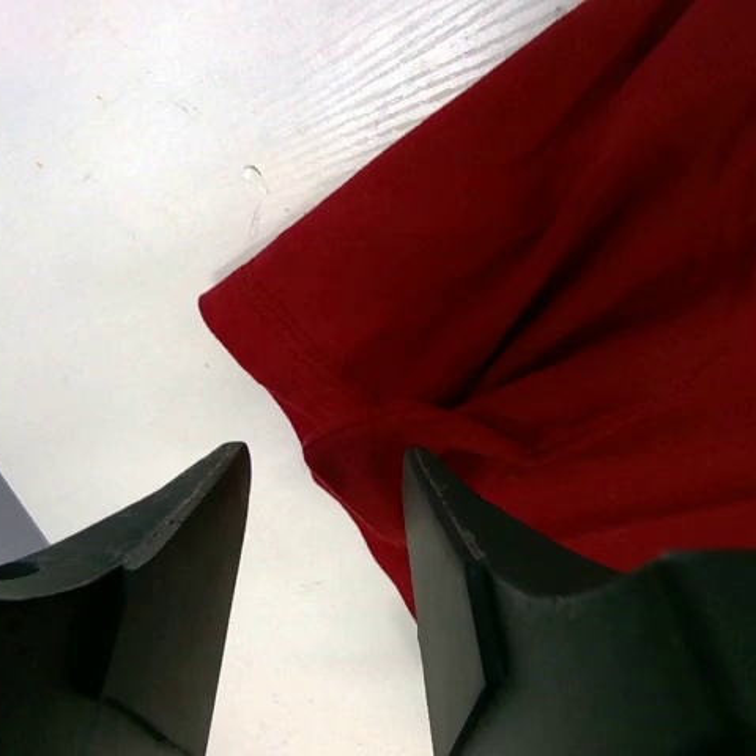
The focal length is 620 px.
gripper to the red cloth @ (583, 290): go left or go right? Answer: Right.
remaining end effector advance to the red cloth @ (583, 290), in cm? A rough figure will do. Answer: Approx. 4 centimetres.
